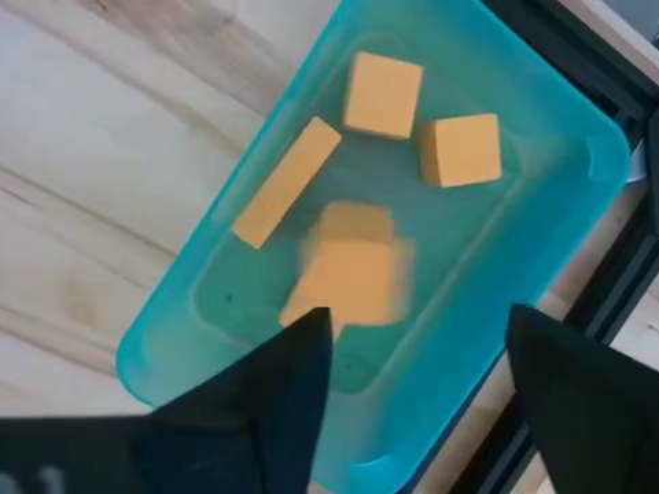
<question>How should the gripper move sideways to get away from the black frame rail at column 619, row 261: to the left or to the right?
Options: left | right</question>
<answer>left</answer>
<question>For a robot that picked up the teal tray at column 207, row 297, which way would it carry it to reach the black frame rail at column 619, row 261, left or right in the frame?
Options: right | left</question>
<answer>right</answer>
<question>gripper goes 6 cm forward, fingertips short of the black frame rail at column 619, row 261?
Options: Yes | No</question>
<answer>Yes</answer>
